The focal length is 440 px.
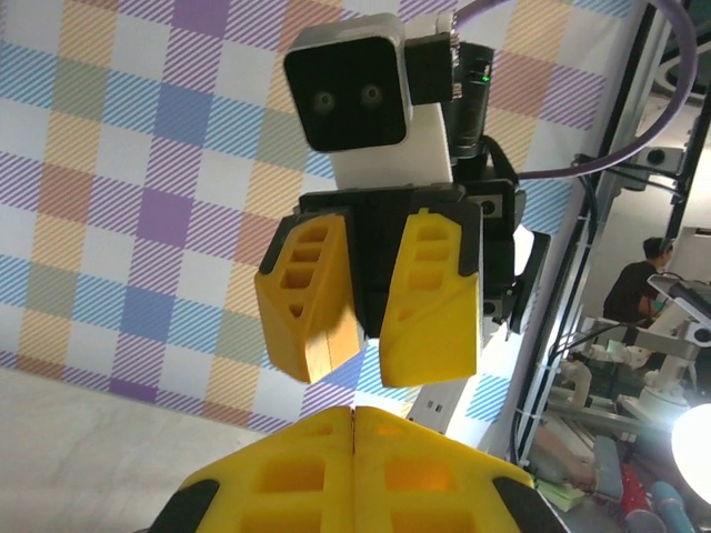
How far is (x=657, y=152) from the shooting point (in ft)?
2.165

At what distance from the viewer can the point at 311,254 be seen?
15.3 centimetres

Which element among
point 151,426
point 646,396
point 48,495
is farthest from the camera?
point 646,396

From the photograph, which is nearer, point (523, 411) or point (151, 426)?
point (151, 426)

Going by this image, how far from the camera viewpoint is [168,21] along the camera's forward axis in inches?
27.38

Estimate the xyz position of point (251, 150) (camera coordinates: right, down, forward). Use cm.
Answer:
(-16.3, -19.7, 72.9)

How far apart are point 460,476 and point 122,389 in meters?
0.872

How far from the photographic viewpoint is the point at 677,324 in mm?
742

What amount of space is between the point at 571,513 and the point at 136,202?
0.878m

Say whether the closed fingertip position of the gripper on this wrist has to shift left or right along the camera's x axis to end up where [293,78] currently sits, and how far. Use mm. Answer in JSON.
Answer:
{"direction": "left", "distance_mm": 21}

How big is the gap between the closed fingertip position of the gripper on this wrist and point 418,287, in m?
0.051

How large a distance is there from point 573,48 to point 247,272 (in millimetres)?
649

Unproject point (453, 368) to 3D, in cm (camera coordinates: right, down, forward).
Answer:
(3.0, 2.9, 12.4)

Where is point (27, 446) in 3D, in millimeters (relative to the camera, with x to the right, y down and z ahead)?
(-411, 229, 552)

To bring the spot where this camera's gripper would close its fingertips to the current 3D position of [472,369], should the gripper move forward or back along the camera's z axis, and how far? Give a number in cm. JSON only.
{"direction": "forward", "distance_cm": 3.4}

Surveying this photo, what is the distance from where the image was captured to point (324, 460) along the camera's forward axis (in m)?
0.071

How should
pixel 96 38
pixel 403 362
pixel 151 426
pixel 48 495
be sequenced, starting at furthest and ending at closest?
pixel 96 38 → pixel 151 426 → pixel 48 495 → pixel 403 362

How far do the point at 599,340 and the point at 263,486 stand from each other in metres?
1.256

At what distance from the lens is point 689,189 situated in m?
0.544

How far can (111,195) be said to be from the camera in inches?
29.47

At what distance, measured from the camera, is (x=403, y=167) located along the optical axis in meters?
0.180

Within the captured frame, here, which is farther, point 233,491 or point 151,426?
point 151,426

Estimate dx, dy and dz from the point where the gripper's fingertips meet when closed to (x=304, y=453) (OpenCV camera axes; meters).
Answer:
(-0.008, -0.005, -0.021)

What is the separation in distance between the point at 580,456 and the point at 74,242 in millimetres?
1035

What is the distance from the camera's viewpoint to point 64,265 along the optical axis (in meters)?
0.769

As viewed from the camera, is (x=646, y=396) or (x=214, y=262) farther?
(x=646, y=396)

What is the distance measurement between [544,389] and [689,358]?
243mm
